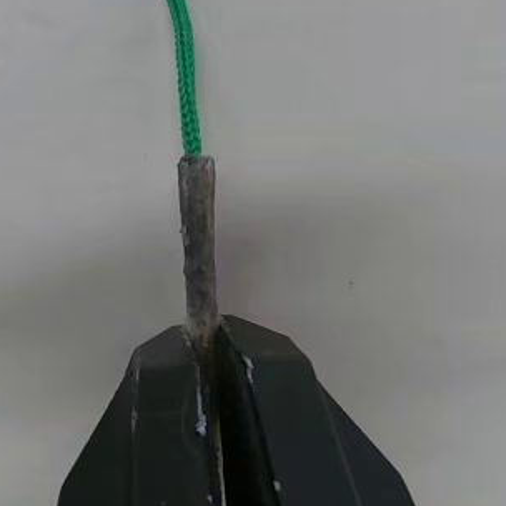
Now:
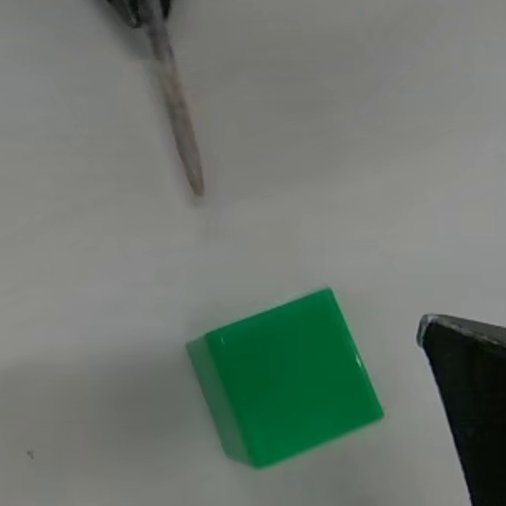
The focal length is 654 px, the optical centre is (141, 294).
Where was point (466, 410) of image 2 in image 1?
on the gripper
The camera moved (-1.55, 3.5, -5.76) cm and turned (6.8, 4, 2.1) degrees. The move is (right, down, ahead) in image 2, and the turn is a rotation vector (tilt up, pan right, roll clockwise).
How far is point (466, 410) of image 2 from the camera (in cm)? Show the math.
In image 1: it moves with the camera, so can't triangulate
Estimated depth ≈ 9.1 cm
